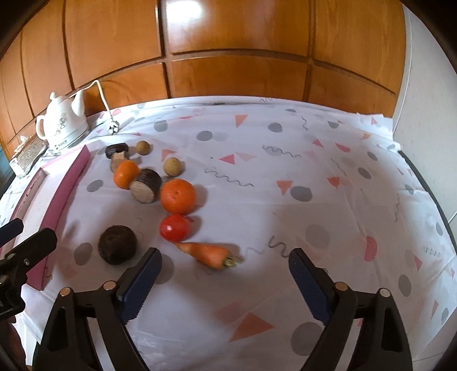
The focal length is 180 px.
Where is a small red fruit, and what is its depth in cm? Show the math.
Location: (175, 227)
Opposite edges: (161, 221), (187, 234)
Apparent size = √((187 − 161)² + (234 − 221)²) = 29 px
True size ≈ 2.7 cm
Distance = focal length × true size / apparent size = 180 × 2.7 / 29 = 16.8 cm
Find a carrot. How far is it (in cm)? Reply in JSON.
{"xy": [213, 255], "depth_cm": 13.9}
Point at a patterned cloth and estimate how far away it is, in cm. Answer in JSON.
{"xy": [283, 175], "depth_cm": 23.4}
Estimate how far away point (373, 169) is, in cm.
25.0
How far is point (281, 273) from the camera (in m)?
0.143
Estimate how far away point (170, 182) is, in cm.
17.9
